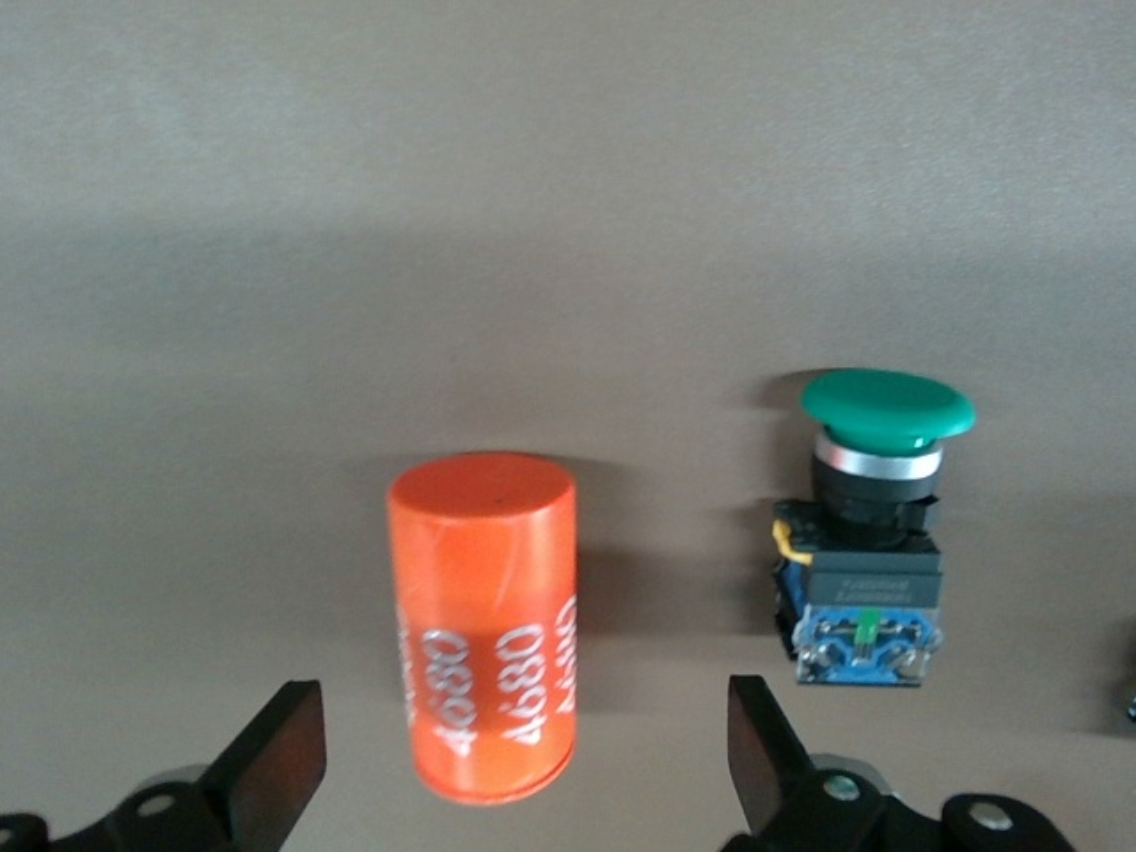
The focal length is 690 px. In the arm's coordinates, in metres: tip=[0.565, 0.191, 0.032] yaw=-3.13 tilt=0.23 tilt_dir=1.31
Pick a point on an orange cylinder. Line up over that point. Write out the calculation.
Orange cylinder: at (483, 522)
Spot straight below the gripper: (532, 682)
Gap right in the picture ~ -0.010 m
Gap up in the picture ~ 0.042 m
Picture right, in the arm's axes = (cos(yaw), sin(yaw)) = (cos(-3.13), sin(-3.13)) = (-1.000, -0.012)
Picture up, in the arm's axes = (-sin(yaw), cos(yaw)) = (0.012, -1.000)
Move = gap right * picture right + gap up * picture up = -0.010 * (-1.000, -0.012) + 0.042 * (0.012, -1.000) = (0.011, -0.042) m
Target = tip + move = (0.565, 0.191) + (0.011, -0.042) = (0.576, 0.149) m
Distance to move = sqrt(0.011**2 + (-0.042)**2) = 0.043 m
Lined up before the move (within 0.02 m)? 0.043 >= 0.02, so no
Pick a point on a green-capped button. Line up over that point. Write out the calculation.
Green-capped button: at (881, 412)
Spot straight below the gripper: (532, 682)
Gap right in the picture ~ 0.081 m
Gap up in the picture ~ 0.065 m
Picture right, in the arm's axes = (cos(yaw), sin(yaw)) = (cos(-3.13), sin(-3.13)) = (-1.000, -0.012)
Picture up, in the arm's axes = (-sin(yaw), cos(yaw)) = (0.012, -1.000)
Move = gap right * picture right + gap up * picture up = 0.081 * (-1.000, -0.012) + 0.065 * (0.012, -1.000) = (-0.080, -0.066) m
Target = tip + move = (0.565, 0.191) + (-0.080, -0.066) = (0.485, 0.125) m
Distance to move = sqrt((-0.080)**2 + (-0.066)**2) = 0.104 m
Lined up before the move (within 0.02 m)? 0.104 >= 0.02, so no
